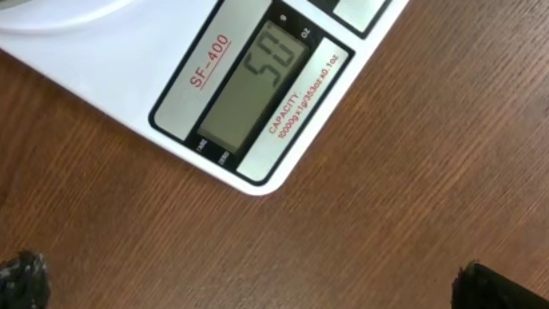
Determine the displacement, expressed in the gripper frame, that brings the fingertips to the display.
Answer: right by 0.2 cm, up by 1.7 cm, forward by 9.3 cm
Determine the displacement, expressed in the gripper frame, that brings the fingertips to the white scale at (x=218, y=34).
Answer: left by 1.5 cm, up by 3.2 cm, forward by 9.4 cm
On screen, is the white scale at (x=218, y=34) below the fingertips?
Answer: no
